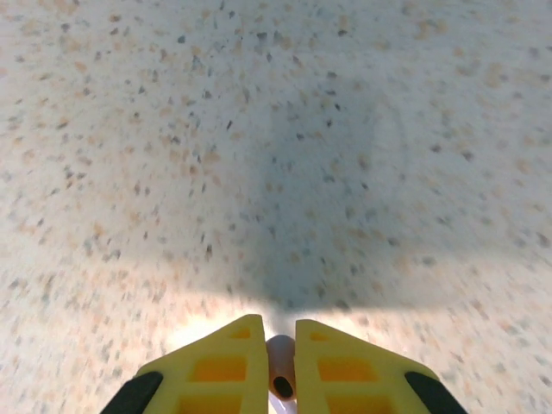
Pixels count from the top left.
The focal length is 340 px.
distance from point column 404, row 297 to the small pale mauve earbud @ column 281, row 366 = 41 millimeters.
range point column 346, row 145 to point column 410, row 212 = 26 millimeters.
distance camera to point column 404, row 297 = 100 millimeters.
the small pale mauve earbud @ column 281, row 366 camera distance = 90 millimeters.
